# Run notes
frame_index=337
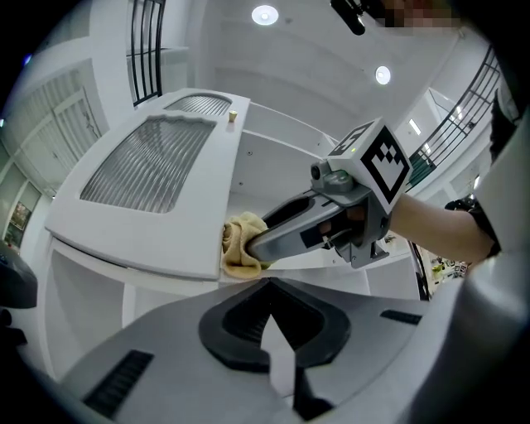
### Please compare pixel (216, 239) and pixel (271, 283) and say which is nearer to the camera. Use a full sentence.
Of pixel (271, 283) and pixel (216, 239), the one nearer the lens is pixel (271, 283).

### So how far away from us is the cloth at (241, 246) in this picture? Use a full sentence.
In camera coordinates, the cloth at (241, 246) has a depth of 11.9 centimetres.

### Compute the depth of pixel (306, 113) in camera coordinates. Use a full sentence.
The depth of pixel (306, 113) is 260.4 centimetres.

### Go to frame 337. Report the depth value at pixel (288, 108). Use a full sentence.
Pixel (288, 108) appears at a camera distance of 255.5 centimetres.

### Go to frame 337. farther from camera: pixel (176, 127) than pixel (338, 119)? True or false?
false

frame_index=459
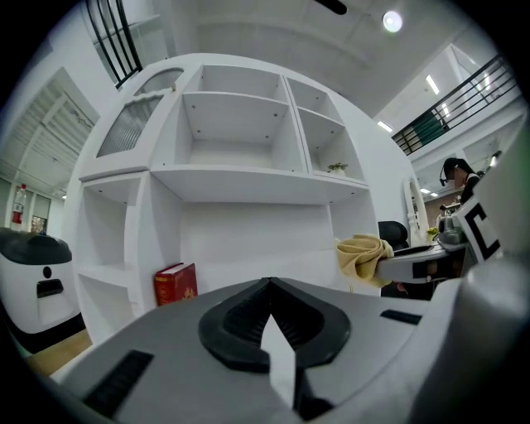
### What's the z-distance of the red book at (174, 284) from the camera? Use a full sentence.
In this image, the depth of the red book at (174, 284) is roughly 22.5 centimetres.

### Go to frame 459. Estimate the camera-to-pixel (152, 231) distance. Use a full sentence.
Along the camera's viewing axis, pixel (152, 231) is 23.4 centimetres out.

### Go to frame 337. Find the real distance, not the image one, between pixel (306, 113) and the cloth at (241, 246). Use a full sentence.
Taking depth into account, pixel (306, 113) and the cloth at (241, 246) are 374.1 centimetres apart.

